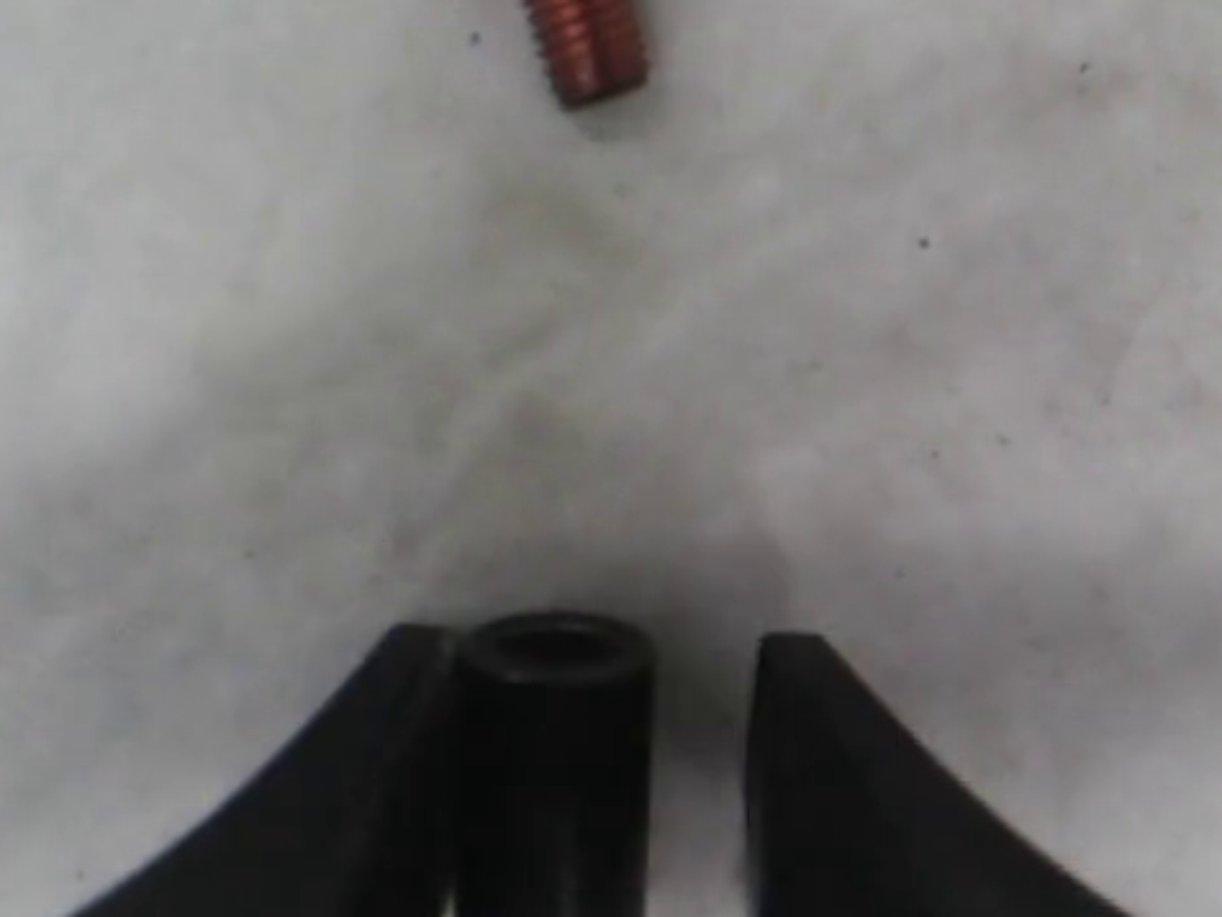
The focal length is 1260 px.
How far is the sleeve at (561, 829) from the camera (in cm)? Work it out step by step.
Actual size ≈ 1.6 cm
Edges: (453, 829), (648, 829)
Size in the image = 648 − 453 = 195 px
Distance from the camera = focal length × actual size / size in the image = 1260 × 1.6 / 195 = 10.3 cm
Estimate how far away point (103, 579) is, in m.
0.111
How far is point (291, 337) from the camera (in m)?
0.109
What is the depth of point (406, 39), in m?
0.106
